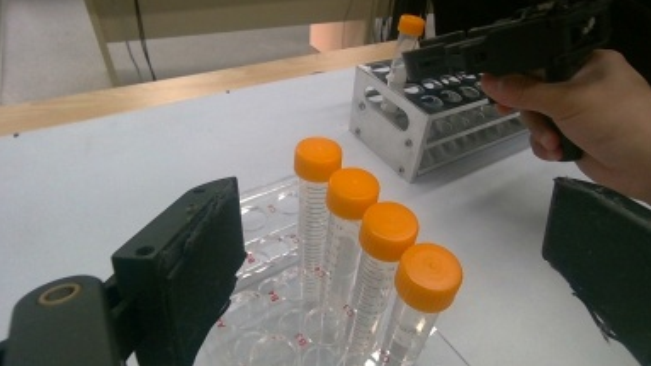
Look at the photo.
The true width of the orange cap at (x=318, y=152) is 2.0 cm.
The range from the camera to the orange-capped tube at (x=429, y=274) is 11.7 cm.
